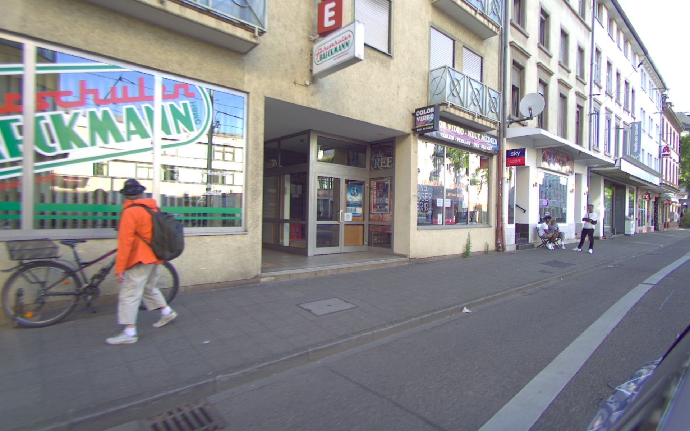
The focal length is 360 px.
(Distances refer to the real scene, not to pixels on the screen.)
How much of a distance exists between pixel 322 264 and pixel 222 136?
9.80ft

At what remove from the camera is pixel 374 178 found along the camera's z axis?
10113 millimetres

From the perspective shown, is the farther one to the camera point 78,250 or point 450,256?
point 450,256

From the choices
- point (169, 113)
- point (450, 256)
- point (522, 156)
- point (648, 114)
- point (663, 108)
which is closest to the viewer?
point (169, 113)

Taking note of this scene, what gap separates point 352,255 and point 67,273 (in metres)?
5.64

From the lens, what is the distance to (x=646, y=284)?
25.6 ft

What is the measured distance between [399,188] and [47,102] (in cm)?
715

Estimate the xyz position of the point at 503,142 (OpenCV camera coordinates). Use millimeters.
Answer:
(5476, -2251, 11996)

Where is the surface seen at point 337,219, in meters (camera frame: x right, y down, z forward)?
(-0.08, 0.19, 9.28)

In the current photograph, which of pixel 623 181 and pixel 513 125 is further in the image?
pixel 623 181

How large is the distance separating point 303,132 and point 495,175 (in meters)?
6.72

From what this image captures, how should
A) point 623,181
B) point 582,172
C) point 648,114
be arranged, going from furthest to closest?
point 648,114, point 623,181, point 582,172

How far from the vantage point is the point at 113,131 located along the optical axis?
484 centimetres

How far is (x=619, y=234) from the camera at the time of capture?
905 inches

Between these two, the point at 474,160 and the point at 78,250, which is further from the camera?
the point at 474,160

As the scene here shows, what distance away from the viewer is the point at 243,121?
19.9 ft

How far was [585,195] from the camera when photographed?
60.1 feet

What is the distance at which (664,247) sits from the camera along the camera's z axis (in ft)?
57.5

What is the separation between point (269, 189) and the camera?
10.3 m

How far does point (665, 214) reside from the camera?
33.8 meters

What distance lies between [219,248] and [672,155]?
163 ft

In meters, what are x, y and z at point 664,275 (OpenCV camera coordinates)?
(8.20, 1.56, 9.02)

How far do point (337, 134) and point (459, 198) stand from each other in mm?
4552
